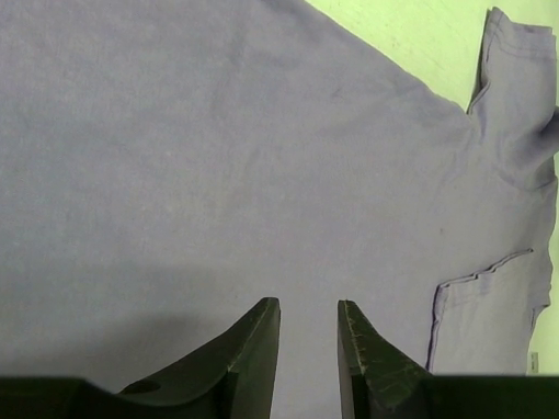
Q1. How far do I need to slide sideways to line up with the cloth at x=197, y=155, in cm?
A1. Around 4.8 cm left.

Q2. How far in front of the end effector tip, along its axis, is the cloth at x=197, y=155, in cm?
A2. The cloth at x=197, y=155 is 6.9 cm ahead.

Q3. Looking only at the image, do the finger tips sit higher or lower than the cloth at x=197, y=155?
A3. In the image, the finger tips appear lower than the cloth at x=197, y=155.

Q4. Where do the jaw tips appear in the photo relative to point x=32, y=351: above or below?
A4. The jaw tips appear above point x=32, y=351 in the photo.

